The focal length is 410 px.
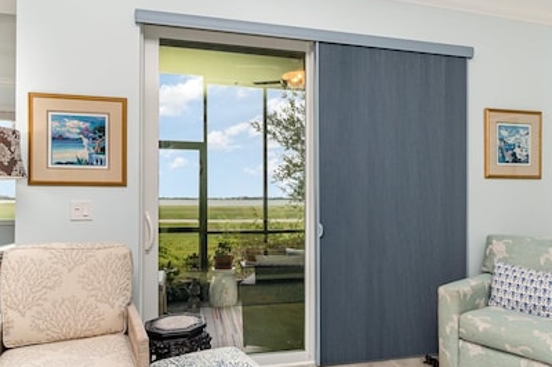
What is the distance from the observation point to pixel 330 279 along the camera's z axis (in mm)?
2795

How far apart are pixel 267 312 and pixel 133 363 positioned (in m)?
1.31

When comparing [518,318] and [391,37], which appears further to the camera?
[391,37]

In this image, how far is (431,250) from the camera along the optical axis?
297 cm

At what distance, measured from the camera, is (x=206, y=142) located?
2.83m

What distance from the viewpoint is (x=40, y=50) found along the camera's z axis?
2426 mm

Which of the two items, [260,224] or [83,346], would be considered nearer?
[83,346]

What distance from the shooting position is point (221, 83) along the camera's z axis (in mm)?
2878

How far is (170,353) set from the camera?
211cm

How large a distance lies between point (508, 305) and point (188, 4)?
9.23 feet

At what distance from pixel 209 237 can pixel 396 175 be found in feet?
4.63

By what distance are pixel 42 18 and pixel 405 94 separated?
94.3 inches

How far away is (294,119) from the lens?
2.99m

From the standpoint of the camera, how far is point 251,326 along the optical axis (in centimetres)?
288

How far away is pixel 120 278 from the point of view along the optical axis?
84.8 inches

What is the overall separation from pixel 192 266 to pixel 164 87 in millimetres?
1238

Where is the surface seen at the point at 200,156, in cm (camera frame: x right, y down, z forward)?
(-52, -18, 281)

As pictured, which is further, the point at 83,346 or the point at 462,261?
the point at 462,261

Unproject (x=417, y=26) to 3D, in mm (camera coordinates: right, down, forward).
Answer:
(1053, -1162, 3018)

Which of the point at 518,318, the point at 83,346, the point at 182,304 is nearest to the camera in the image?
the point at 83,346

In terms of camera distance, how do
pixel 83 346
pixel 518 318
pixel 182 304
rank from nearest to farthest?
pixel 83 346, pixel 518 318, pixel 182 304

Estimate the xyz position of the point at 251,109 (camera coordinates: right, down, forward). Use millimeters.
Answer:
(-172, -529, 2935)

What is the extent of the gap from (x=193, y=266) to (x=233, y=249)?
0.99ft
